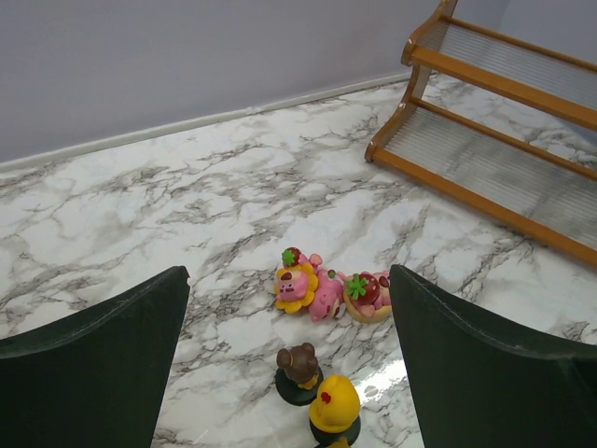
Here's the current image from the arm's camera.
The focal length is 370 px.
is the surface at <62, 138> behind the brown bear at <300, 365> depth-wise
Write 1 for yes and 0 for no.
1
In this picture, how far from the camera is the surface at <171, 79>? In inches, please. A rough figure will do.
21 inches
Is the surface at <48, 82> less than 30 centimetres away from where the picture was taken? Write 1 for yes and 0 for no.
0
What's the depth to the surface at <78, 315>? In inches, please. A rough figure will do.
4 inches
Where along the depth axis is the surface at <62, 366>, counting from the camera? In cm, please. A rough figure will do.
7 centimetres
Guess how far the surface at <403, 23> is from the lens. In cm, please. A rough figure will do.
65 centimetres
